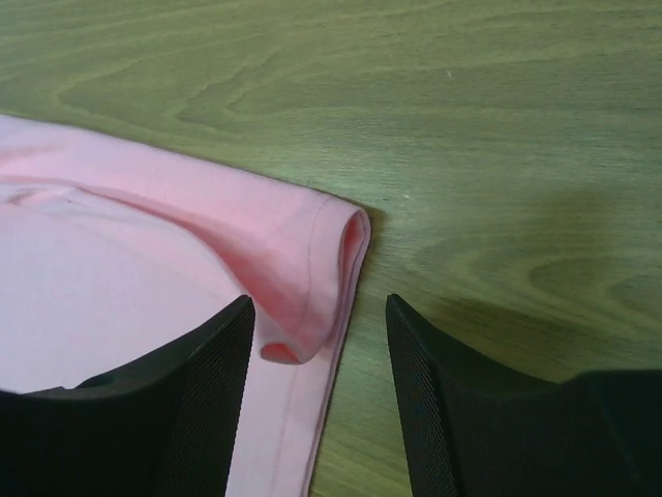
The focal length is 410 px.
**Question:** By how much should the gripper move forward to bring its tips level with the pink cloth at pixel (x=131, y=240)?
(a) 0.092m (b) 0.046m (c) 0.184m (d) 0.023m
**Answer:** a

